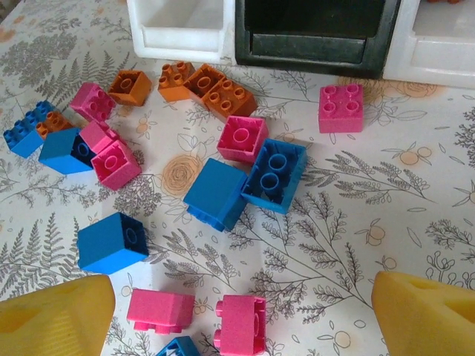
- If I nudge the diamond-turned brown-orange lego near column 130, row 87 horizontally to increase its separation from the gripper, does it move right or left?
- Left.
- If you index the photo as a matrix with rows counted from the top, does the magenta brick near column 164, row 311 sit in an earlier row than the diamond-turned brown-orange lego near column 130, row 87?
- No.
- If this photo were rotated 90 degrees clockwise, would the magenta brick near column 164, row 311 be below or above the pink brick near column 340, row 110?
- Above.
- Suppose someone exchanges the positions of the pink brick near column 340, row 110 and the magenta brick near column 164, row 311; where would the pink brick near column 340, row 110 sit relative to the magenta brick near column 164, row 311 in the photo, right or left?
- Left.
- Does `assert z(the magenta brick near column 164, row 311) >= z(the diamond-turned brown-orange lego near column 130, row 87)` pass, with z the distance along the camera's optical axis?
- No.
- Does the diamond-turned brown-orange lego near column 130, row 87 miss out on being the less distant of it and the magenta brick near column 164, row 311 from the lens?
- Yes.
